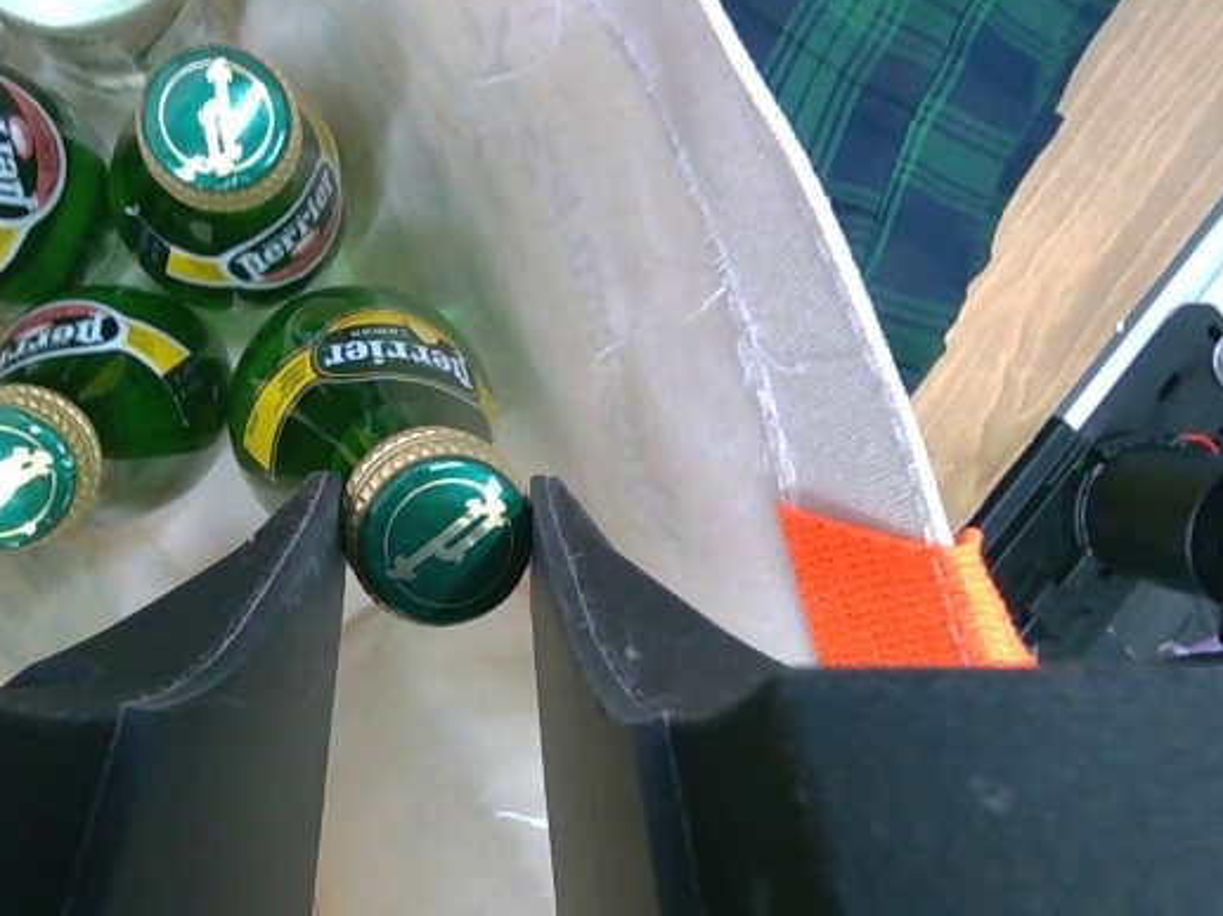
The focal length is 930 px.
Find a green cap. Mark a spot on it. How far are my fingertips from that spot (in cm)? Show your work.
Where the fingertips would meet: pixel (439, 495), depth ≈ 14.9 cm
Green cap: pixel (8, 472), depth ≈ 15.3 cm
Ahead = object depth − fingertip depth = 15.3 − 14.9 = 0.4 cm
Right of the fingertips ≈ -7.2 cm
Down from the fingertips ≈ -0.3 cm
Total distance = √(ahead² + right² + down²) = √(0.4² + (-7.2)² + (-0.3)²) = 7.2 cm
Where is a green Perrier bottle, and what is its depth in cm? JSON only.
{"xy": [360, 384], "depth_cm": 18.2}
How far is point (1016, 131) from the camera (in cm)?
36.0
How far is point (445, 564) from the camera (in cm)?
10.4
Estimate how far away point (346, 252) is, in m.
0.326
